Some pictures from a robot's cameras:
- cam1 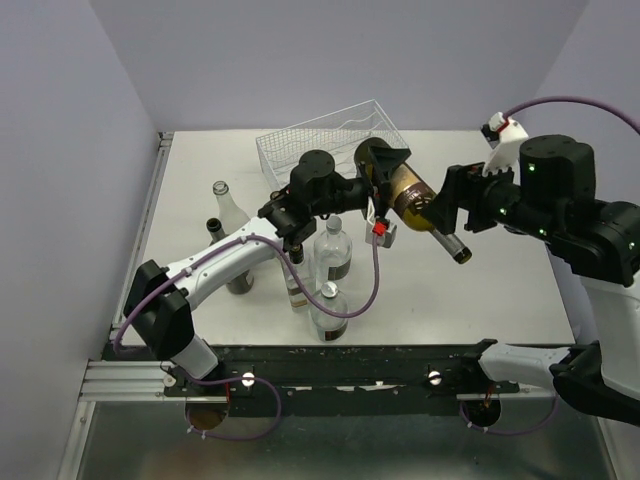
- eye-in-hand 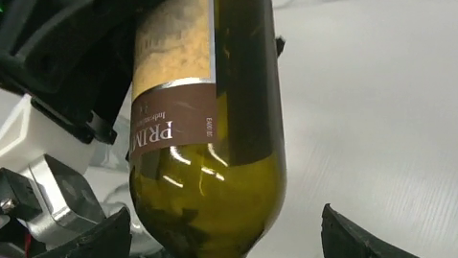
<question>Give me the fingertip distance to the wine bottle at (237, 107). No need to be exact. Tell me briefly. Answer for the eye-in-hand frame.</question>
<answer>Something like 2 in.</answer>
